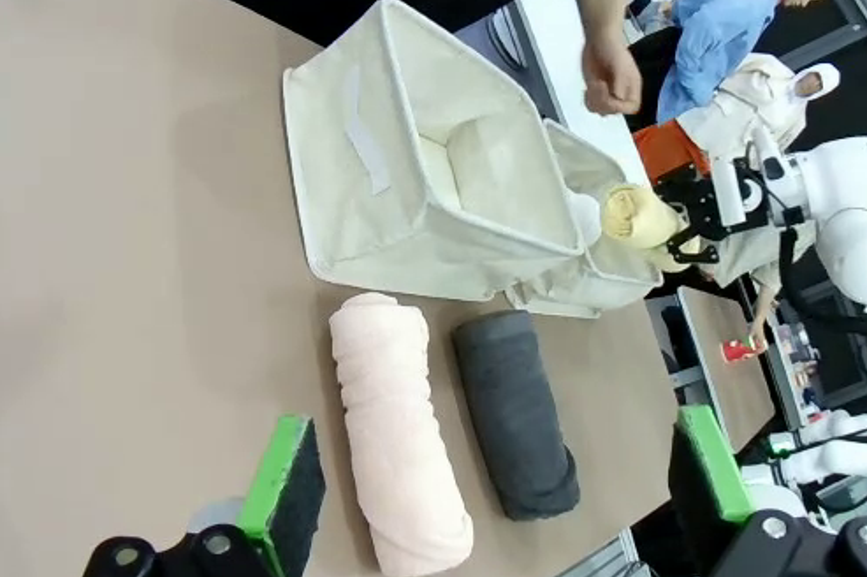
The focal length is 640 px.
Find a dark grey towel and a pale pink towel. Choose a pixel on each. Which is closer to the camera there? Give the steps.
Dark grey towel: pixel (530, 461), depth ~ 56.6 cm
Pale pink towel: pixel (408, 496), depth ~ 41.7 cm
Compare the depths: 41.7 < 56.6
Answer: pale pink towel
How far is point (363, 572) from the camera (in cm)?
42.4
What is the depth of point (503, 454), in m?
0.58
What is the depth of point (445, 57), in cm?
62.8
